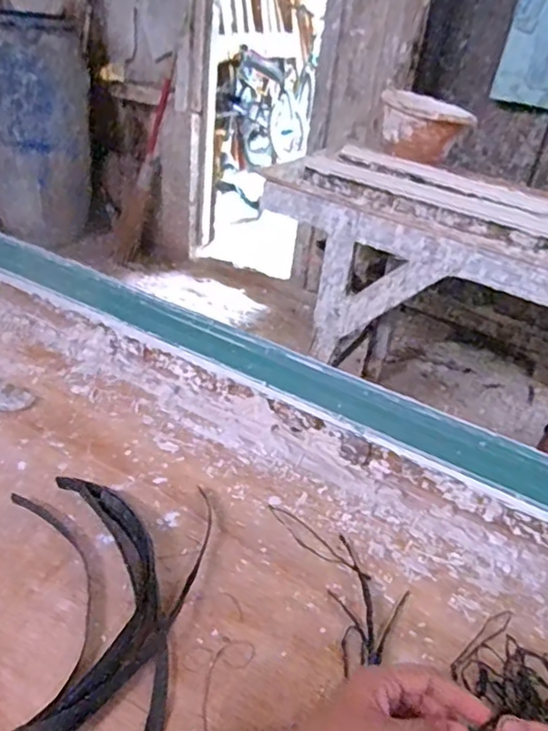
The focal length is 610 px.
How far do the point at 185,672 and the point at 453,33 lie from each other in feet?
7.995

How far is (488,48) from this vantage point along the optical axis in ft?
7.502

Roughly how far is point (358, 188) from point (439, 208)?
0.662 feet

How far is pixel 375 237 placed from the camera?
5.061ft

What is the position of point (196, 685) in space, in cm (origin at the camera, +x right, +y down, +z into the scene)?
(-6.1, 25.2, 44.9)

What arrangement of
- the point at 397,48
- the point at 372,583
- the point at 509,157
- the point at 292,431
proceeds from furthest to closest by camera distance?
the point at 509,157
the point at 397,48
the point at 292,431
the point at 372,583

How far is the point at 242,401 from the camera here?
754 millimetres

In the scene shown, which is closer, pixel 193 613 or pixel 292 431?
pixel 193 613

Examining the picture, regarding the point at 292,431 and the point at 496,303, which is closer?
the point at 292,431

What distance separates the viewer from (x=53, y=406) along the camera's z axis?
72.3 cm

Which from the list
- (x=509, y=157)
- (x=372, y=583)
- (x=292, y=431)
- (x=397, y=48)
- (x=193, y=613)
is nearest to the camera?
(x=193, y=613)

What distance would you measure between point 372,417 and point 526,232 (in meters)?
0.898

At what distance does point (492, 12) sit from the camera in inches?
88.46

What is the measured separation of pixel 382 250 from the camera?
1.538 meters

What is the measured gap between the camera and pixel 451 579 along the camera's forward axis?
57.7 centimetres

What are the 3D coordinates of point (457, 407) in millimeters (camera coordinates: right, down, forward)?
(704, 173, 2394)

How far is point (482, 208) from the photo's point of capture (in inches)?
58.81

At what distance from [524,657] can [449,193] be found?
1260mm

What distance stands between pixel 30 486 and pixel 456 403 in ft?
6.722

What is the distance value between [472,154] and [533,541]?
81.86 inches

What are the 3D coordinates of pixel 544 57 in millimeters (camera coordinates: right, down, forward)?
(864, -971, 2167)

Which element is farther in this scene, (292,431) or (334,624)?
(292,431)

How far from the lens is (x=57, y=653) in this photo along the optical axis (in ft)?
1.466
